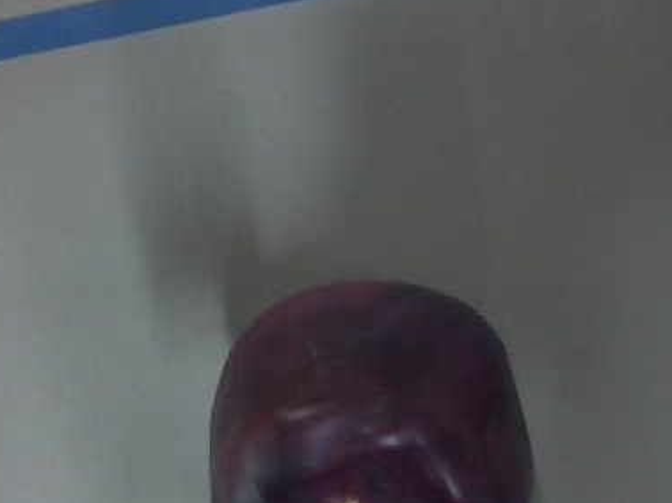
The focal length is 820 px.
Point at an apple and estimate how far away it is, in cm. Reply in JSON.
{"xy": [374, 466], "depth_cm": 15.1}
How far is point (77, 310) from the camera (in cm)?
22.4
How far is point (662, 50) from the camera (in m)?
0.204
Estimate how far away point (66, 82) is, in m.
0.213
